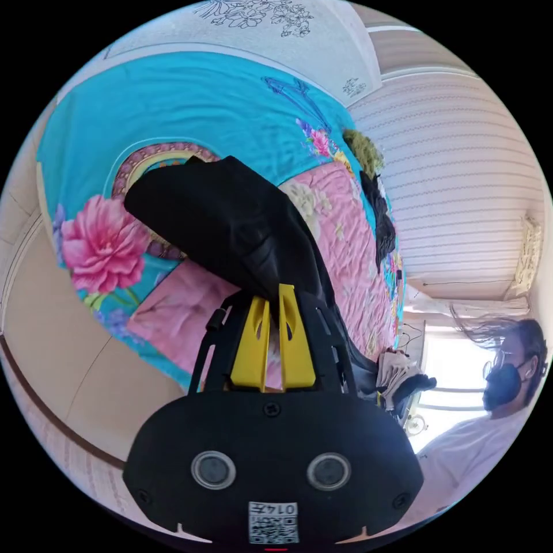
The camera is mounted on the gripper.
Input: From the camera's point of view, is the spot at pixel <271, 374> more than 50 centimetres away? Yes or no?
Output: No
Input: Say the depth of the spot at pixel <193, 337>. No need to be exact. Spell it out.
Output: Twenty-four centimetres
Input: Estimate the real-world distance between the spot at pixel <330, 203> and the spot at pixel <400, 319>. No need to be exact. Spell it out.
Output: One hundred ninety-three centimetres
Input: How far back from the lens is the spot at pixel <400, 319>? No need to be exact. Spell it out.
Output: One hundred seventy-one centimetres
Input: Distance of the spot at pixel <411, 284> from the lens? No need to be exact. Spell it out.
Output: Two hundred nineteen centimetres
